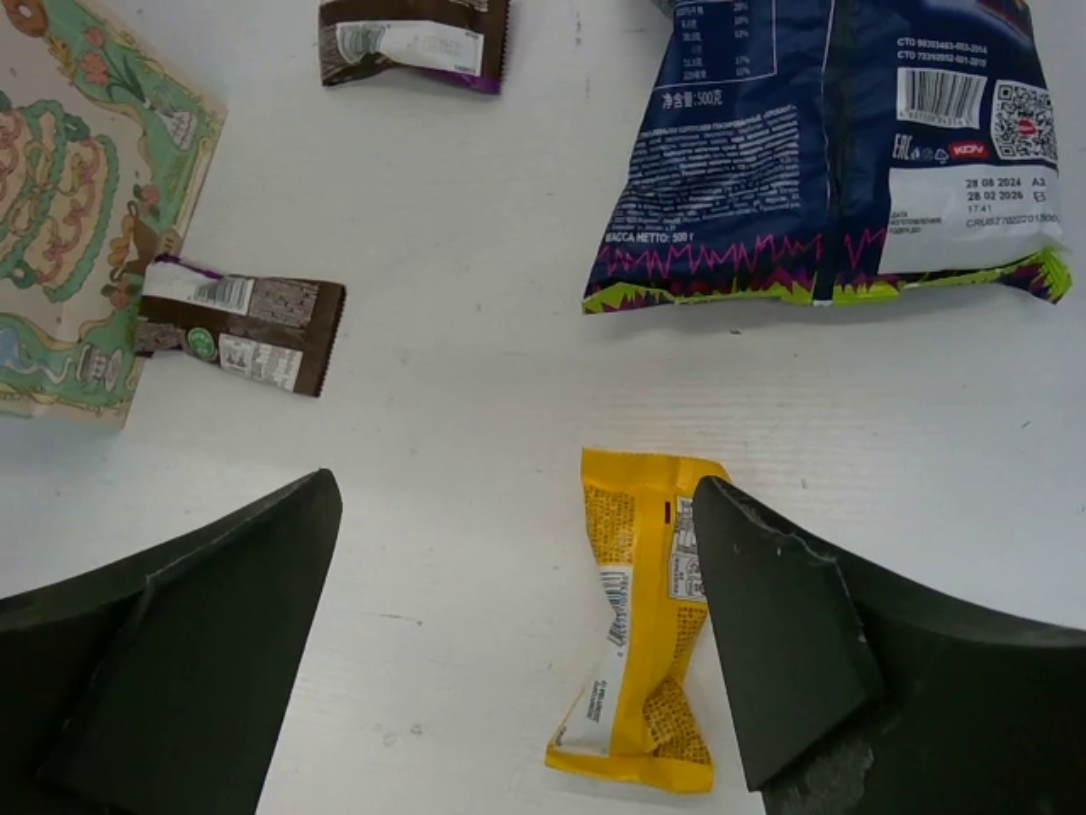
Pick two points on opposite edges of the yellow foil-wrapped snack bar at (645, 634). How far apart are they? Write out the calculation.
Physical size ≈ 12.7 cm
Endpoints: (628, 782), (667, 455)
Apparent size = √((667 − 628)² + (782 − 455)²) = 329 px
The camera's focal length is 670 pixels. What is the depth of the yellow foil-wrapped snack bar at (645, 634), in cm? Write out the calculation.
Distance from the camera = focal length × physical size ÷ apparent size = 670 × 12.7 ÷ 329 = 25.9 cm
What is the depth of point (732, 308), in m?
0.304
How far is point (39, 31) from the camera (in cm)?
31.1
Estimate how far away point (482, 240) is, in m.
0.347
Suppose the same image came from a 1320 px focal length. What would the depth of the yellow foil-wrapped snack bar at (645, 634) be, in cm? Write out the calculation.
Distance from the camera = focal length × physical size ÷ apparent size = 1320 × 12.7 ÷ 329 = 51.0 cm
